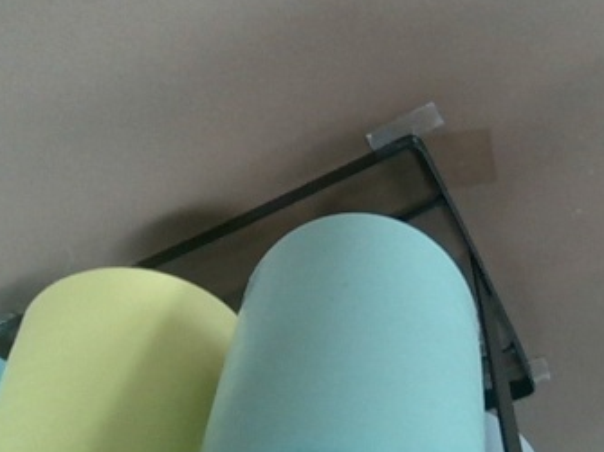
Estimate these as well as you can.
1. At what distance from the camera does the spot at (419, 370) appear in millimetres?
139 mm
2. Would the spot at (375, 6) be farther from the viewpoint than the spot at (100, 355)? Yes or no?
Yes
3. What's the 3D distance the spot at (375, 6) to the spot at (159, 130) in millimetres?
100 mm
4. distance from camera to the spot at (538, 94) in millimetres?
266 mm
